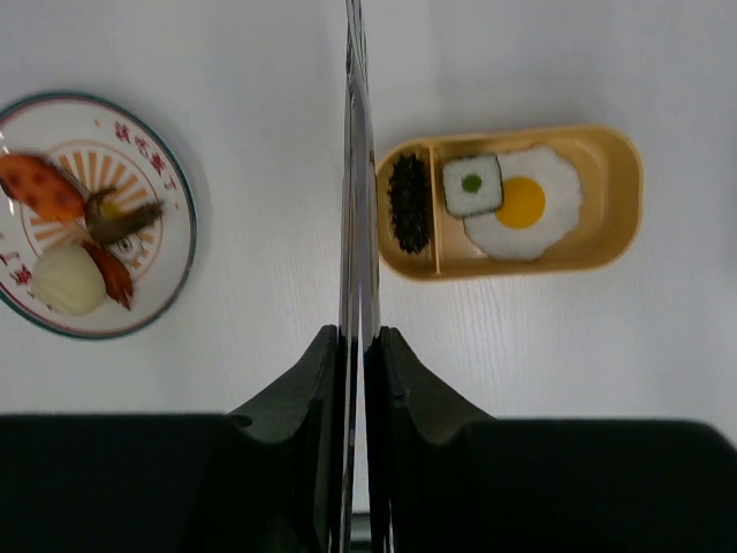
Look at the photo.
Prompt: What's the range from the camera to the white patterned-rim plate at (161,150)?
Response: about 34.4 centimeters

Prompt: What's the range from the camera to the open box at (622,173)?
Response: about 32.3 centimeters

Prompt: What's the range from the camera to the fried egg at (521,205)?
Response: about 34.1 centimeters

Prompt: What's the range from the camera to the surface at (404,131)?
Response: about 35.0 centimeters

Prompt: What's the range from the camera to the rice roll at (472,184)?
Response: about 32.3 centimeters

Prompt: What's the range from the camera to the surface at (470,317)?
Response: about 37.5 centimeters

